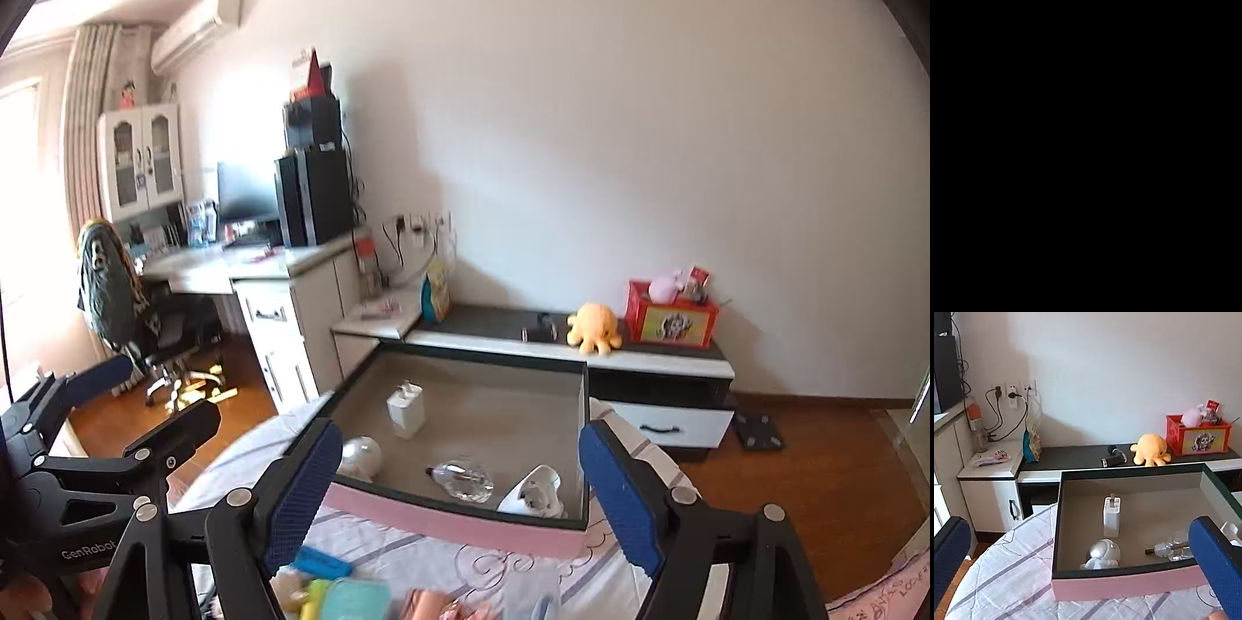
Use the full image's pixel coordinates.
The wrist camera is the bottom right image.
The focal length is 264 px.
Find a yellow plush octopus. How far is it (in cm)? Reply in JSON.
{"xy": [1150, 450], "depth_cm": 122.3}
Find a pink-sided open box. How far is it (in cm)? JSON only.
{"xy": [1127, 586], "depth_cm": 27.3}
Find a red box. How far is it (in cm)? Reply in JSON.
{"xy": [1198, 434], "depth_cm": 127.9}
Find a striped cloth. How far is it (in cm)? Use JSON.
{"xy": [1007, 593], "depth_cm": 28.9}
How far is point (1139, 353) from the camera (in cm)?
134.6
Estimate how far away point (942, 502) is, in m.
1.05
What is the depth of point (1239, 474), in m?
1.19
